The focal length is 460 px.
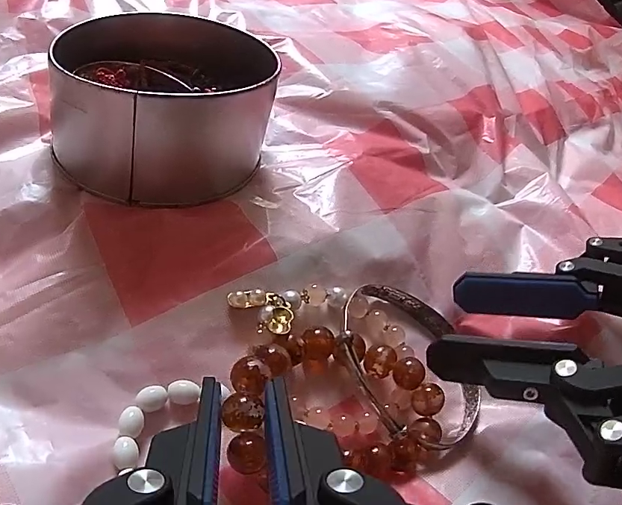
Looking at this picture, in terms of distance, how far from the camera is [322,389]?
150 millimetres

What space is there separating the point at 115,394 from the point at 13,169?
0.343 ft

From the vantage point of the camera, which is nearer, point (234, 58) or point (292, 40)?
point (234, 58)

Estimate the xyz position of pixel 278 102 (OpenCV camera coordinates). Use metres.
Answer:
(-0.016, -0.082, 0.242)

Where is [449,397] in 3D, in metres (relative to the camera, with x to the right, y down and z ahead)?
(0.053, 0.052, 0.160)

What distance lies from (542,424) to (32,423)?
17.6 centimetres

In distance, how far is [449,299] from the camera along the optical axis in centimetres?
19.1

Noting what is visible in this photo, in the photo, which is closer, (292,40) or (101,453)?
(101,453)

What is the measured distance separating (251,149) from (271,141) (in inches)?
1.46

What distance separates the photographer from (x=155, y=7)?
0.273 metres

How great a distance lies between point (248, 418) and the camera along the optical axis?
0.126 m

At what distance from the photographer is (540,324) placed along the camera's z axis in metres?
0.188

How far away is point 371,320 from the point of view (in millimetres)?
167

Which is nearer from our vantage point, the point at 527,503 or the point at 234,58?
the point at 527,503

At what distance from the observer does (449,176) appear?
25.1 centimetres

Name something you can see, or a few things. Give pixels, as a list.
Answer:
- amber bead bracelet (319, 380)

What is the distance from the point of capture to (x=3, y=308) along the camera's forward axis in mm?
123

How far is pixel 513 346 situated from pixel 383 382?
47mm
